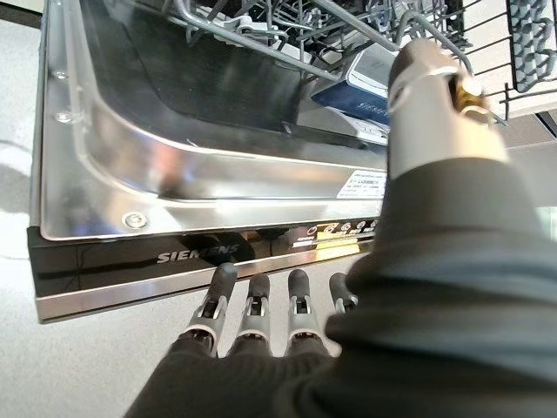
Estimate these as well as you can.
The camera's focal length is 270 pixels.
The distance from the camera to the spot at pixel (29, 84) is 46 cm.
